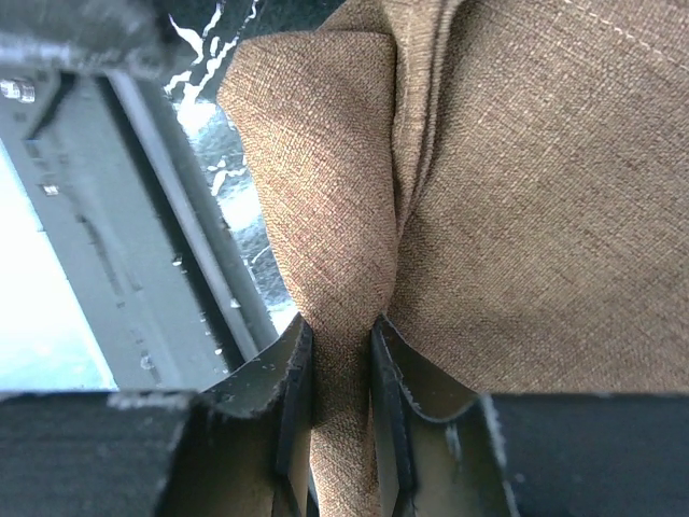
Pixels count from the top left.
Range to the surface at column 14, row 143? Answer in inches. 10 in
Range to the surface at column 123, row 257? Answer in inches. 9 in
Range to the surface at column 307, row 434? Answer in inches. 4 in
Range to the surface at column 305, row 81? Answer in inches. 4 in
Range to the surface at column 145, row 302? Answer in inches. 9 in
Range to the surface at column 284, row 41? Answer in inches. 4 in
